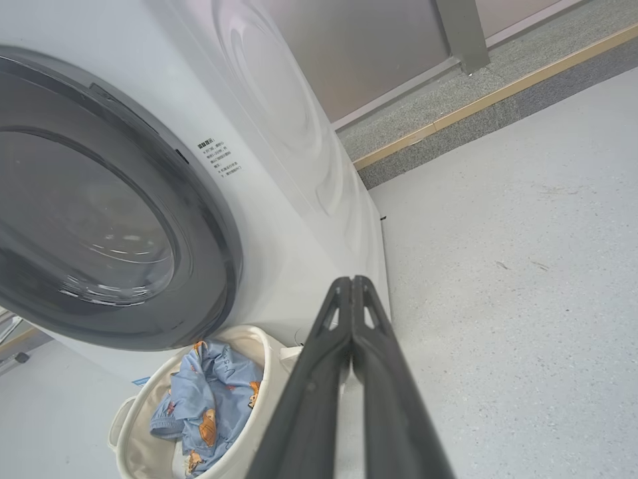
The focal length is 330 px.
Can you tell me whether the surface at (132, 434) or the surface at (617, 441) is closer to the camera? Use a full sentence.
Of the surface at (132, 434) and the surface at (617, 441), the one in front from the camera's view is the surface at (617, 441).
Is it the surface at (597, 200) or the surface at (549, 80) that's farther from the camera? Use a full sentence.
As for the surface at (597, 200) and the surface at (549, 80), the farther away is the surface at (549, 80).
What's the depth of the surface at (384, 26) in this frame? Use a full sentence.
The distance from the camera to the surface at (384, 26) is 117.0 cm.
